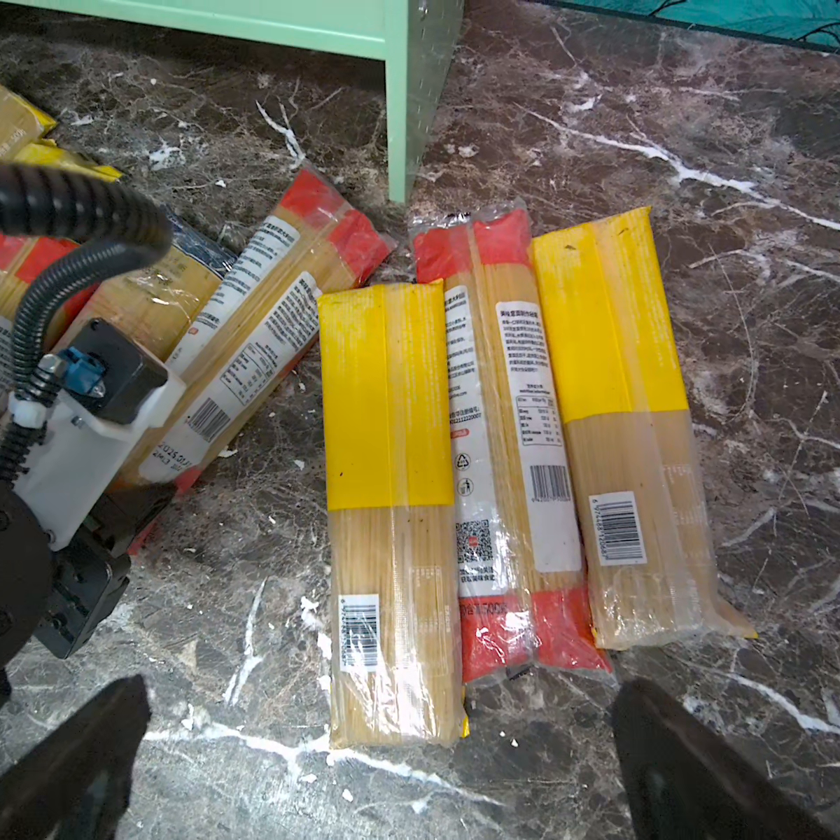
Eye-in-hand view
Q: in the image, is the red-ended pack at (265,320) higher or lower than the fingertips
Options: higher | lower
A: higher
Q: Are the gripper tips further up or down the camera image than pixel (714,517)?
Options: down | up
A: down
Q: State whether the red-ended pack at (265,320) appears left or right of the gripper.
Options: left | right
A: left
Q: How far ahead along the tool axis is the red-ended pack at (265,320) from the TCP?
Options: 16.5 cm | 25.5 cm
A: 25.5 cm
